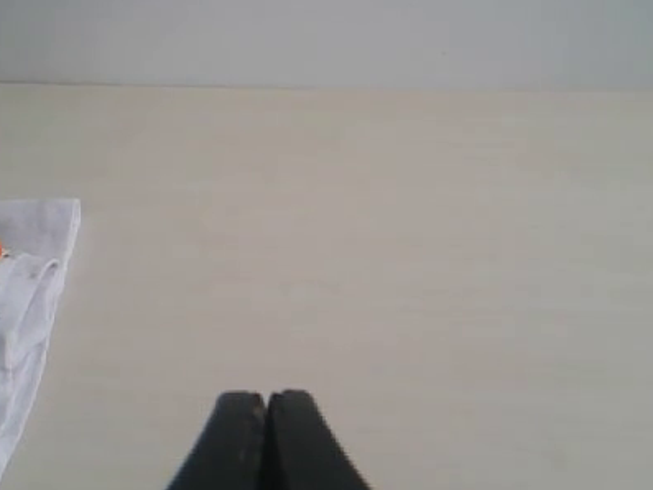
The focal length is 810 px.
How far into the scene is the spot at [555, 314], counting from the camera? Answer in centimetres. No need to be exact. -> 44 cm
Tell me the distance between the camera and the spot at [630, 86]. Answer in centimetres. No need to be exact. -> 67 cm
Report the depth value at the spot at [245, 305]. Answer in centimetres. No need to be exact. -> 43 cm
Quick one: depth of the spot at [484, 467]? Answer in centimetres. No need to be exact. -> 36 cm
